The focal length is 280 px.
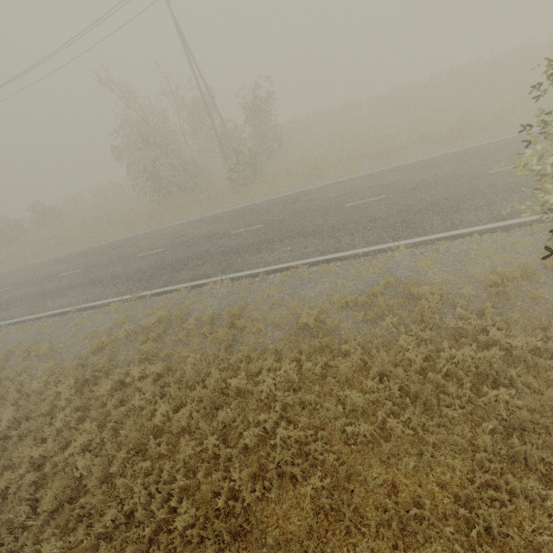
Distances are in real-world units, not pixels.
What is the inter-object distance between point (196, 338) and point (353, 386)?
539cm

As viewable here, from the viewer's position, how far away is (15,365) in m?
11.4

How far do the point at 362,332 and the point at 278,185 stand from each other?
13596 mm

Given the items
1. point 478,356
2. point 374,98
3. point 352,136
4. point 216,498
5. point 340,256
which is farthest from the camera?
point 374,98

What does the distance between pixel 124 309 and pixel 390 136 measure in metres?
19.4

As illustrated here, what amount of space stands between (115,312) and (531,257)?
15237mm

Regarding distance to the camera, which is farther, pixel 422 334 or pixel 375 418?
pixel 422 334

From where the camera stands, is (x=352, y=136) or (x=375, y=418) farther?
(x=352, y=136)

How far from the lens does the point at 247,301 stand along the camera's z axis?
1016 cm

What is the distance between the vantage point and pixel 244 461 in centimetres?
575

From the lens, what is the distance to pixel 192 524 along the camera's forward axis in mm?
5543

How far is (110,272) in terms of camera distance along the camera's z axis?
1519cm

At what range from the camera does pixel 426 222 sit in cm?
1021

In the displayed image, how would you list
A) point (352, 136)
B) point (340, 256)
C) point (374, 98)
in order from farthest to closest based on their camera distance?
point (374, 98), point (352, 136), point (340, 256)

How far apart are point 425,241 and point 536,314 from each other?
379cm

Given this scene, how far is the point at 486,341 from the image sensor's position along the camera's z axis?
21.2ft

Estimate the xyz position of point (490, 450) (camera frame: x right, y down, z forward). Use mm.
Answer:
(3716, 3025, 4805)

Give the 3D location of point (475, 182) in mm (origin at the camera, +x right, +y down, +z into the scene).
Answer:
(8025, -3777, 11141)

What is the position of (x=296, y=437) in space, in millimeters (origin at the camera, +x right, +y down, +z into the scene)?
(424, 3365, 5773)

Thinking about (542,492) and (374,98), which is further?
(374,98)

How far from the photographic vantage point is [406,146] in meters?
16.8

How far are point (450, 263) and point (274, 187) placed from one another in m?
12.6
